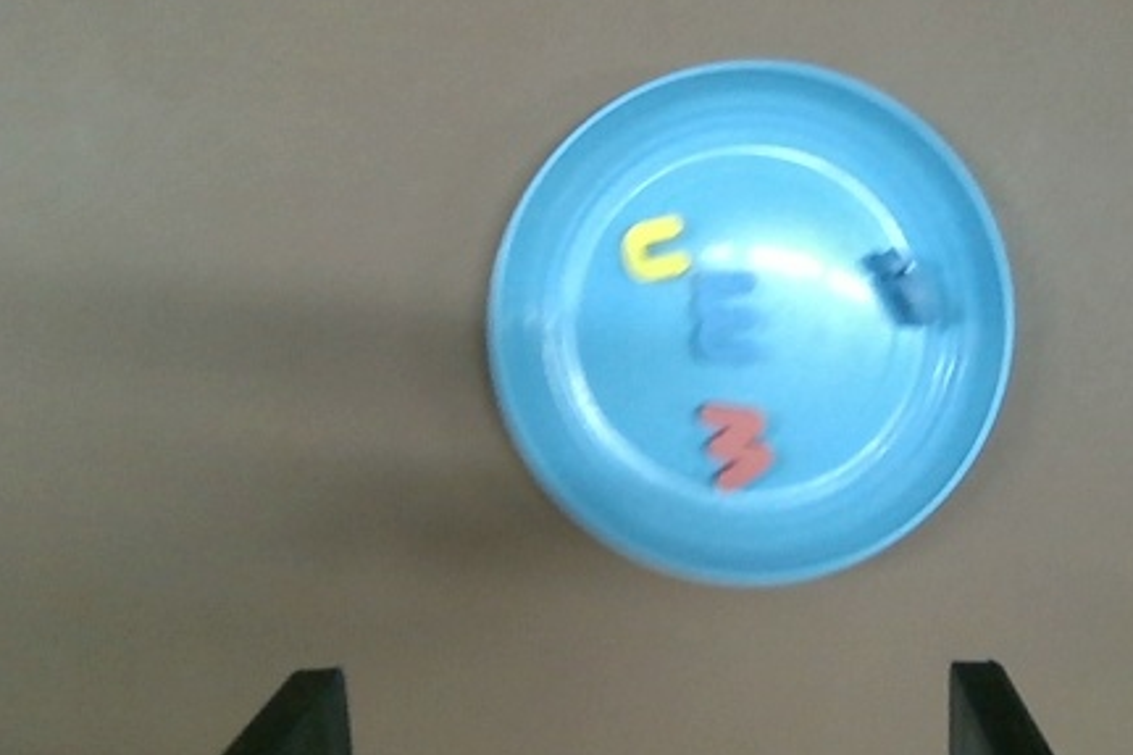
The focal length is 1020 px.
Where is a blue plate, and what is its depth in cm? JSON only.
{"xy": [755, 309], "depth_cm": 40.4}
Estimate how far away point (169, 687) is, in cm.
40.7
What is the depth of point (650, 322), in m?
0.404
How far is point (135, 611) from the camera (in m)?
0.406
